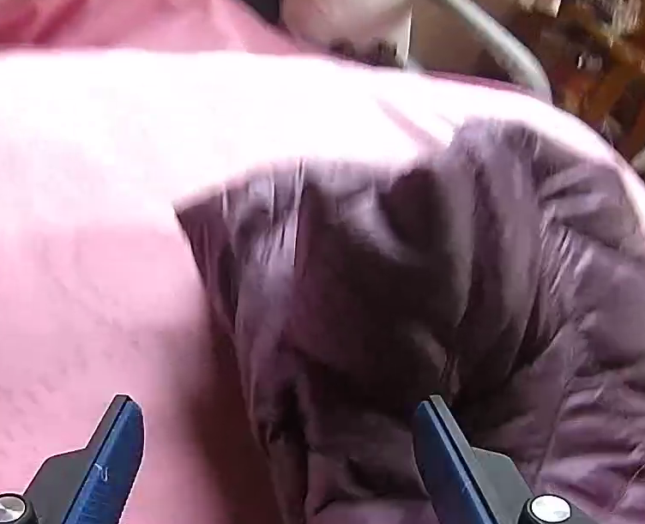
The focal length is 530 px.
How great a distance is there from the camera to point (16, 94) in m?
0.285

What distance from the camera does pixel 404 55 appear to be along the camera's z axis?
3.436 feet

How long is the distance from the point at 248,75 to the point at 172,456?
310 millimetres

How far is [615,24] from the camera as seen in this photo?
1.537 meters

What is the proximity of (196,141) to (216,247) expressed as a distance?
0.152 metres

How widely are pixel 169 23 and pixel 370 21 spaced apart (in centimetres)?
39.9

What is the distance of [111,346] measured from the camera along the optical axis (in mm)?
202

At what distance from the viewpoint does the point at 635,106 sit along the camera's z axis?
1784 millimetres

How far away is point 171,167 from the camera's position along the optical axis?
289 millimetres

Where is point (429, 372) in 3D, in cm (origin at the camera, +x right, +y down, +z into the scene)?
(2.9, 2.9, 13.9)

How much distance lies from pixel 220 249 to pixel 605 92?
1.812 m

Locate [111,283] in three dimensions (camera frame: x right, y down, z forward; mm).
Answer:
(-93, 9, 222)

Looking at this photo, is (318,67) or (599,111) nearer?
(318,67)

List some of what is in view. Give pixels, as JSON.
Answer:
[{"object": "purple quilted puffer jacket", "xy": [461, 321]}]

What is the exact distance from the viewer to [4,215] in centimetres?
22.2

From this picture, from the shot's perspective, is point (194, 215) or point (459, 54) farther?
point (459, 54)

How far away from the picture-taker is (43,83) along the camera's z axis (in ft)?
0.992

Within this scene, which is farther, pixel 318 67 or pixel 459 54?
pixel 459 54
